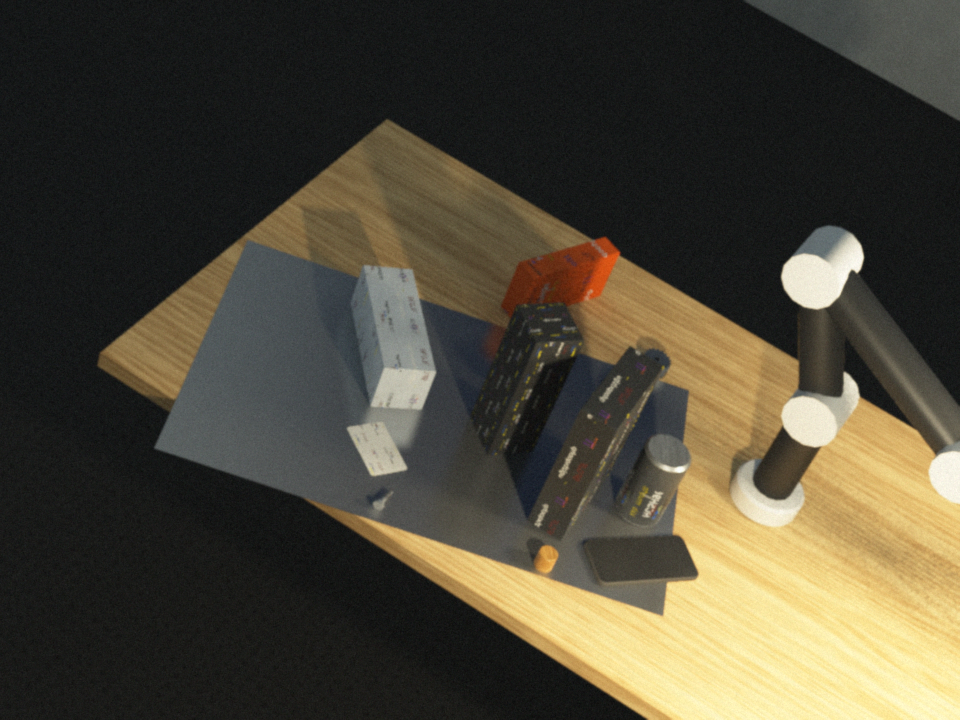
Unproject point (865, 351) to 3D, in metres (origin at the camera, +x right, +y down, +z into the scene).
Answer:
(0.484, -0.011, 2.135)

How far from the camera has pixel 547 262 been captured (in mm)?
2491

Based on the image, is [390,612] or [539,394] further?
[390,612]

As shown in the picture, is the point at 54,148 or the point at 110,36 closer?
the point at 54,148

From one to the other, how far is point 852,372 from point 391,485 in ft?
5.99

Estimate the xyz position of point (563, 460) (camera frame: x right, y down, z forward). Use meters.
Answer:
(0.106, 0.128, 2.159)

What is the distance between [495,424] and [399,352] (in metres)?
0.16

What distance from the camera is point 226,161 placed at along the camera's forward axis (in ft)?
12.03

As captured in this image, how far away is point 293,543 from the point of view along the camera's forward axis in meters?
2.98

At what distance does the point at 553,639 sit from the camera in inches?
83.44

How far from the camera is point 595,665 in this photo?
2.11 metres

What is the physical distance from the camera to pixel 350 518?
217.8 centimetres

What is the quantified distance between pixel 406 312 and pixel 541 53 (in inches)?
83.48

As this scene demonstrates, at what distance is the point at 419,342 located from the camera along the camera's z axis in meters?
2.31

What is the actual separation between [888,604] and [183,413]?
0.99 m

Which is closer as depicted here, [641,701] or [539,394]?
[641,701]

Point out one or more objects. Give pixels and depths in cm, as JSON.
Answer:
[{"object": "phone", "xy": [640, 560], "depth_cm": 224.4}, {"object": "cylinder", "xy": [545, 559], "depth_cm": 217.4}]

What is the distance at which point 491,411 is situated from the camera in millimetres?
2290
